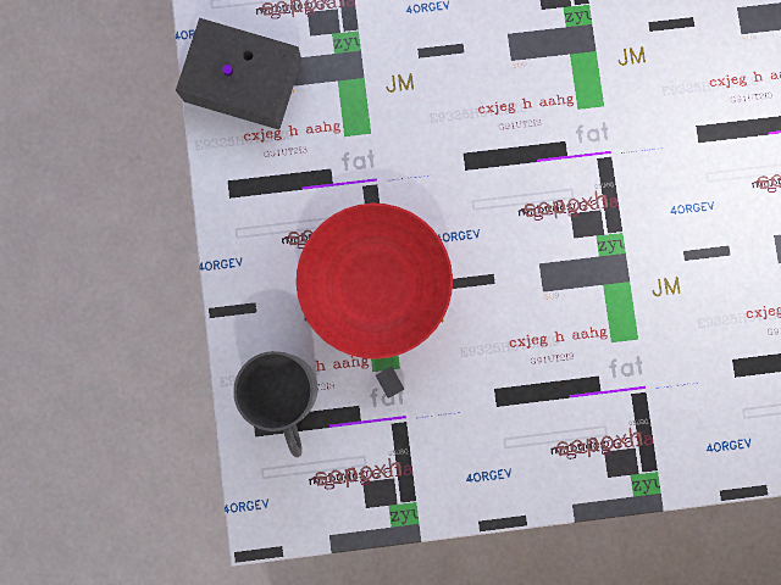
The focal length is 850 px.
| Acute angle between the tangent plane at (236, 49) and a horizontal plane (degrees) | 1 |
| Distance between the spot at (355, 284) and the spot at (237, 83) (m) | 0.28 |
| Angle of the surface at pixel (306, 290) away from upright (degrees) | 27 |
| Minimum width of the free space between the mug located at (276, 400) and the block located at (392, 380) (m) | 0.07 |
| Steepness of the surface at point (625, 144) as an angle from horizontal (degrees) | 0 |
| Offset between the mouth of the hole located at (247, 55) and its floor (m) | 0.02 |
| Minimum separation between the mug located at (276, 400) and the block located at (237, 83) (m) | 0.28 |
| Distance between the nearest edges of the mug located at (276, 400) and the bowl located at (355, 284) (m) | 0.03 |
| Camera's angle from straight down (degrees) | 5 |
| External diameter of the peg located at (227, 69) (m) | 0.01 |
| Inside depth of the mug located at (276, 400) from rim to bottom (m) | 0.09 |
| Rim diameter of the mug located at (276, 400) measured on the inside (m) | 0.08 |
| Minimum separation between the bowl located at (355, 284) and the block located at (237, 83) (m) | 0.14 |
